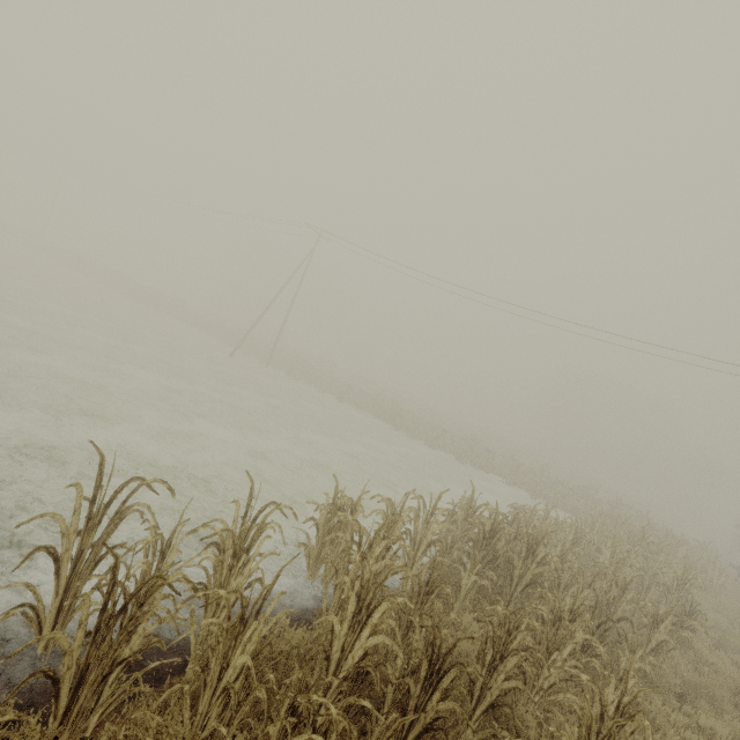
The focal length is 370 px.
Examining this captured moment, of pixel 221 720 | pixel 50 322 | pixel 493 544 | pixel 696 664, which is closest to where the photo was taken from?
pixel 221 720

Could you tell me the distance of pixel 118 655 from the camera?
2941mm

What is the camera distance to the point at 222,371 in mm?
23531

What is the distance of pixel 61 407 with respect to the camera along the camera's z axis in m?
9.13

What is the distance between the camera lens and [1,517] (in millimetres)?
5055

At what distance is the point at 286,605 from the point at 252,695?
247cm

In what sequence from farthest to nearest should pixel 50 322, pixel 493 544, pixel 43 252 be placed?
pixel 43 252 > pixel 50 322 > pixel 493 544

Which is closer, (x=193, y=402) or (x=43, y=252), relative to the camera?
(x=193, y=402)

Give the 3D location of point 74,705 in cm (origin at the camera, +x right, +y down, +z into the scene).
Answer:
(-203, 231, 254)

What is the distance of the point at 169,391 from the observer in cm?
1444

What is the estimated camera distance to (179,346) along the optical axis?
2602cm

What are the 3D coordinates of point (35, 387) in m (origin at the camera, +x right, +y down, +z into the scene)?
(-8.65, 0.46, 9.56)

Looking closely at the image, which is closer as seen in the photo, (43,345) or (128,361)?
(43,345)

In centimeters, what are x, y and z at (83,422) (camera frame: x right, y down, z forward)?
(-686, 126, 887)

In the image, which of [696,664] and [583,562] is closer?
[696,664]

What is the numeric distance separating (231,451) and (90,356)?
25.6 feet

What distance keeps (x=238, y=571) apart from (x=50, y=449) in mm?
5978

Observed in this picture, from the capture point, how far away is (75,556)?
3.44 metres
